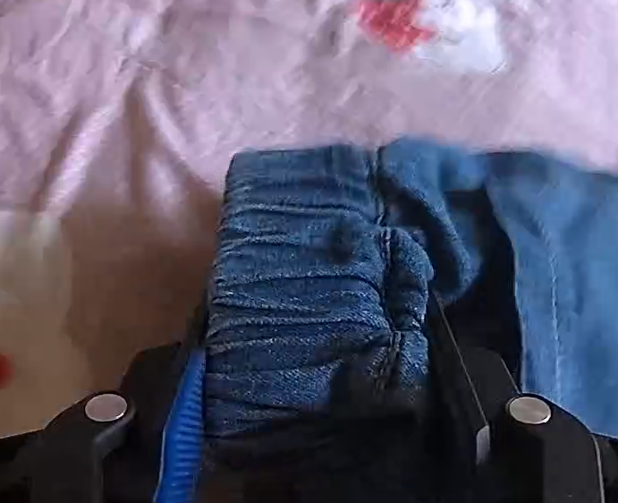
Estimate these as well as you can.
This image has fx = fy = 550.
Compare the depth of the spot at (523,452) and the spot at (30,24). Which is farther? Farther: the spot at (30,24)
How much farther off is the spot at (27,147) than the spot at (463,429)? Roughly 11.5 cm farther from the camera.
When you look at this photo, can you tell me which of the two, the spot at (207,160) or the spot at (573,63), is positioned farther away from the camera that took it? The farther one is the spot at (573,63).
